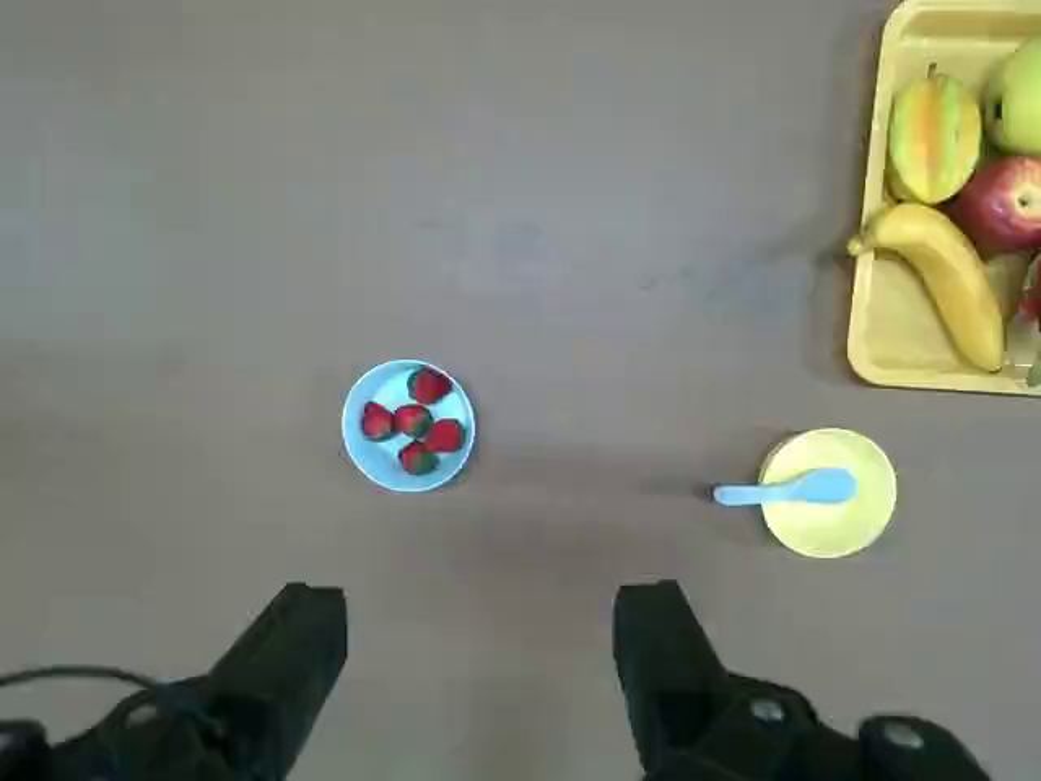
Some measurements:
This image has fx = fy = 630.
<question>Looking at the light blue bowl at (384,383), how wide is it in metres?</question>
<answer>0.118</answer>
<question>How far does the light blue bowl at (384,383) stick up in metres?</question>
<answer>0.039</answer>
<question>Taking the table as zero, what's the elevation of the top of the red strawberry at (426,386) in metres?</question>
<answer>0.035</answer>
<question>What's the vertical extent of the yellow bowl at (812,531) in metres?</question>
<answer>0.043</answer>
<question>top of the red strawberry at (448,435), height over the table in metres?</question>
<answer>0.040</answer>
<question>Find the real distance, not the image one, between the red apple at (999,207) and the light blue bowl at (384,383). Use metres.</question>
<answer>0.541</answer>
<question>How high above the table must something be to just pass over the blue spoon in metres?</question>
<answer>0.058</answer>
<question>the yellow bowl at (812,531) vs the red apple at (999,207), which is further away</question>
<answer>yellow bowl</answer>
